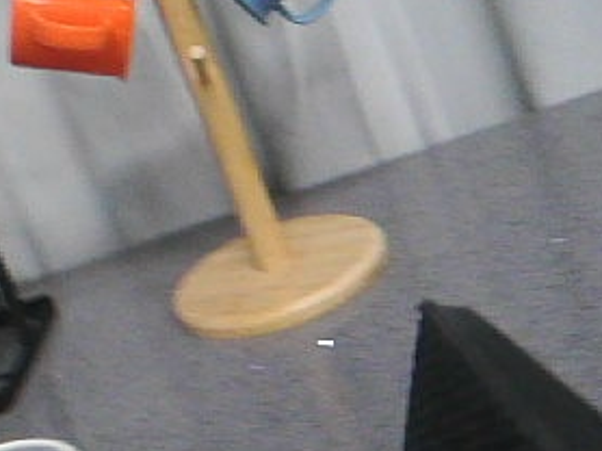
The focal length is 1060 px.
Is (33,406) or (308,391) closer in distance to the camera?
(308,391)

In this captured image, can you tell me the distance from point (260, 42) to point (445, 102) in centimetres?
14.4

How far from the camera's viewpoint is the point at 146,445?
538 millimetres

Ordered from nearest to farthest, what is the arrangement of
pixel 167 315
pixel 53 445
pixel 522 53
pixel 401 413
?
pixel 53 445, pixel 401 413, pixel 167 315, pixel 522 53

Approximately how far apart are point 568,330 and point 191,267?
0.292 m

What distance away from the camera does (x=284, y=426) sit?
0.515 metres

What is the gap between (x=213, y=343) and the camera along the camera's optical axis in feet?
2.025

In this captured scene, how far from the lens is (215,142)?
635 mm

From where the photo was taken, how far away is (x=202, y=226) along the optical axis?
31.74 inches

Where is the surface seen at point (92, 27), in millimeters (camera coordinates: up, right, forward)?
(108, -113, 568)

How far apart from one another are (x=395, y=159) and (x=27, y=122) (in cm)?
28.1

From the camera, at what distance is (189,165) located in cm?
81.0

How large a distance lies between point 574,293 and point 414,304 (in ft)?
0.273

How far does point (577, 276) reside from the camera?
1.826ft

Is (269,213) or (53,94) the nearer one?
(269,213)

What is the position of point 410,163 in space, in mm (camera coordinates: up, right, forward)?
(44, 77, 776)

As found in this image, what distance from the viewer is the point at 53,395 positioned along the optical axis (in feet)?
2.043

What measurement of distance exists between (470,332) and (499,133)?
0.676 metres

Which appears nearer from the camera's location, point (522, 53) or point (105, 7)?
point (105, 7)

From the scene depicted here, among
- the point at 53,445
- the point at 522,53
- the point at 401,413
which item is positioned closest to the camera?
the point at 53,445

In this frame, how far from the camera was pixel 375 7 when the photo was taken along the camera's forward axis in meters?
0.762

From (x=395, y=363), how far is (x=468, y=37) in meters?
0.333

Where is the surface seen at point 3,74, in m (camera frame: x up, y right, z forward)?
(0.114, -0.227, 0.791)
